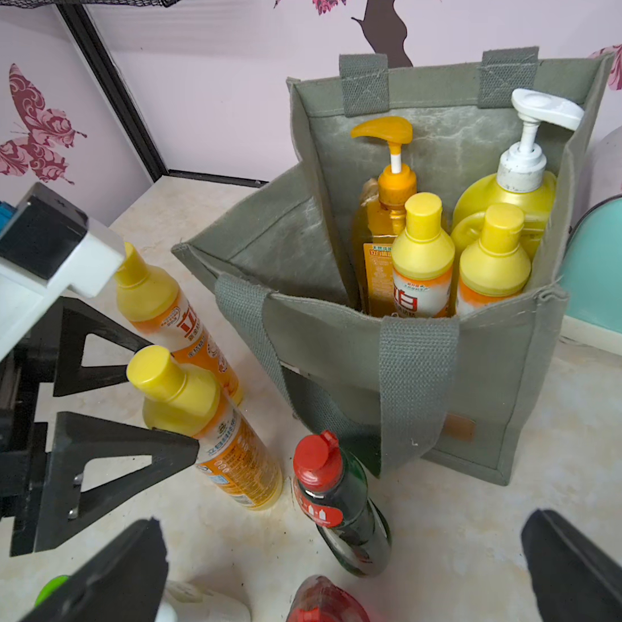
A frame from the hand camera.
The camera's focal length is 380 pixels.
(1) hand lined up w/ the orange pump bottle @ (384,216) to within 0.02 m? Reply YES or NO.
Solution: NO
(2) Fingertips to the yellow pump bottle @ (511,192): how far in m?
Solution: 0.305
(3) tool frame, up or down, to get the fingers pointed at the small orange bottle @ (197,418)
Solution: down
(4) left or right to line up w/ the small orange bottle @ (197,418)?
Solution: left
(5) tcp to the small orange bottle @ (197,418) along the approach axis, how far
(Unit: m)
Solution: 0.146
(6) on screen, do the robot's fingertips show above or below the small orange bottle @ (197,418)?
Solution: below
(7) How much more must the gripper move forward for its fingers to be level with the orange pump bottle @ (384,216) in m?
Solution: 0.315
